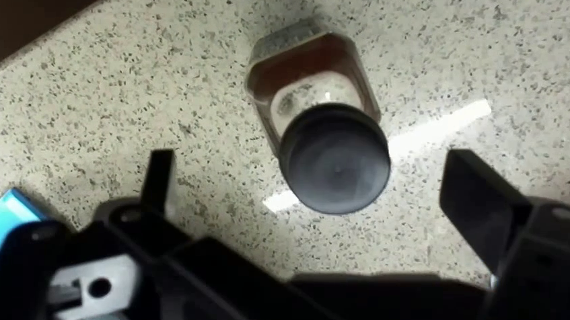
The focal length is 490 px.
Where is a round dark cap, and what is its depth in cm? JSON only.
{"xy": [334, 158], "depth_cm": 17.9}
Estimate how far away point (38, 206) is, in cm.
43.7
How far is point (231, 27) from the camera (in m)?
0.381
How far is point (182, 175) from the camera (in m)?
0.418
